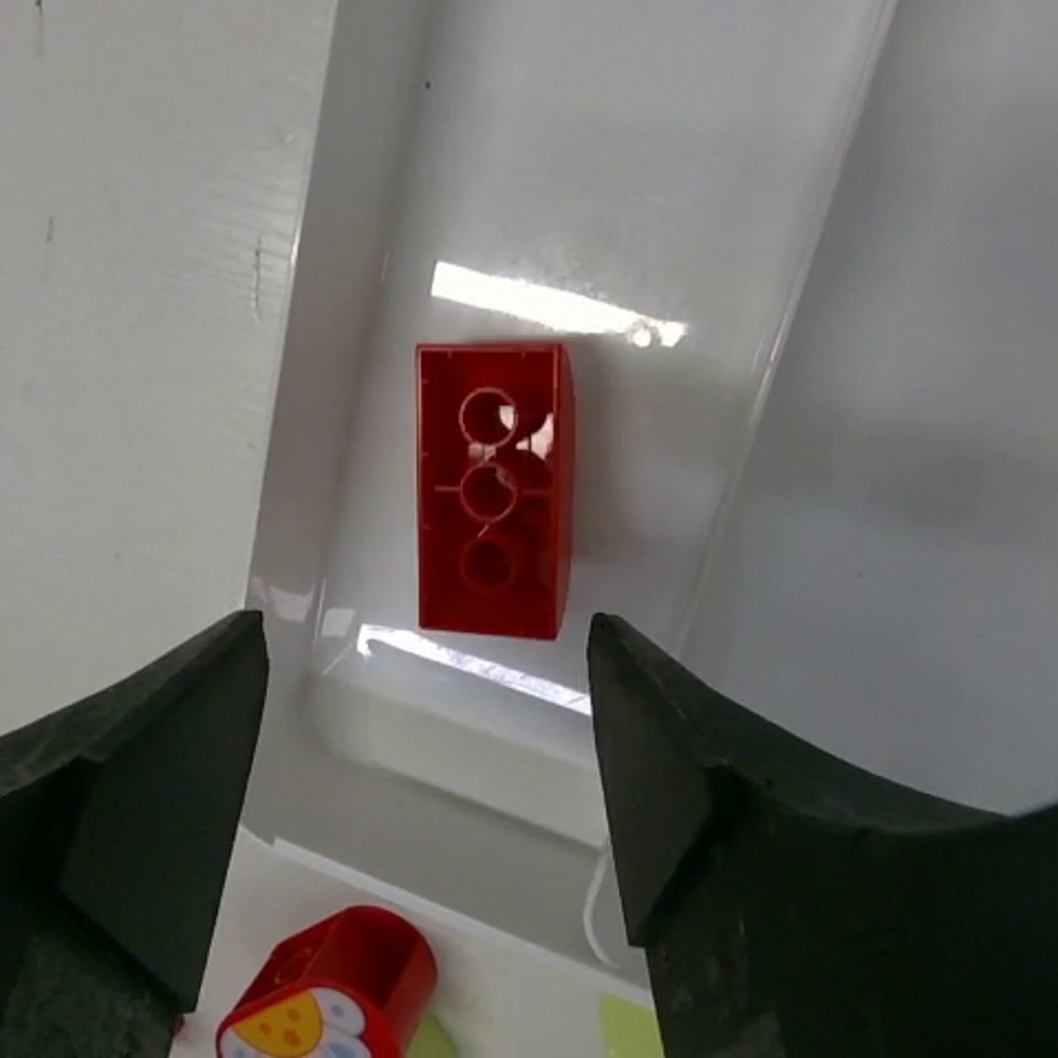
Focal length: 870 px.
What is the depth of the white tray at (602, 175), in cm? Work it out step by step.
Real size ≈ 10.2 cm
Edges: (287, 346), (732, 483)
Apparent size = √((732 − 287)² + (483 − 346)²) = 466 px
Depth = focal length × real size / apparent size = 870 × 10.2 / 466 = 19.0 cm
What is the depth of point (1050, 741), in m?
0.187
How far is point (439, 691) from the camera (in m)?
0.230
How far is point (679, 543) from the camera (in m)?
0.201
